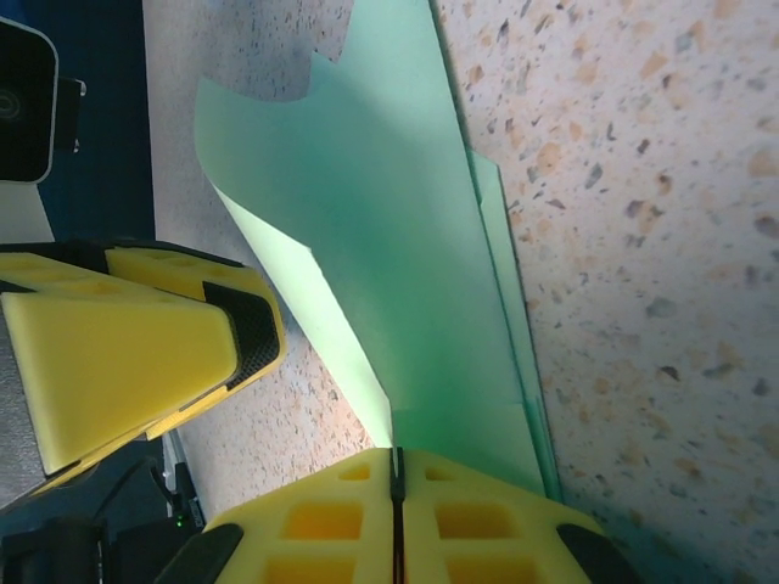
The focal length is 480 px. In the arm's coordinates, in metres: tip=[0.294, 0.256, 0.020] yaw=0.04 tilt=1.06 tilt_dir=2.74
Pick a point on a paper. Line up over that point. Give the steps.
Paper: pixel (345, 183)
Going straight down, the gripper lands at: (446, 460)
Offset right in the image ≈ -0.042 m
Offset up in the image ≈ 0.063 m
Image right, in the arm's axes = (cos(yaw), sin(yaw)) = (cos(0.04), sin(0.04)) = (0.999, 0.040)
Image up, in the arm's axes = (-sin(yaw), cos(yaw)) = (-0.040, 0.999)
Move = offset right * image right + offset up * image up = -0.042 * (0.999, 0.040) + 0.063 * (-0.040, 0.999) = (-0.044, 0.061) m
Target = tip + move = (0.294, 0.256) + (-0.044, 0.061) = (0.250, 0.317) m
Length of the move = sqrt((-0.044)^2 + 0.061^2) = 0.075 m
Lined up to begin with (within 0.02 m)? 0.075 >= 0.02, so no
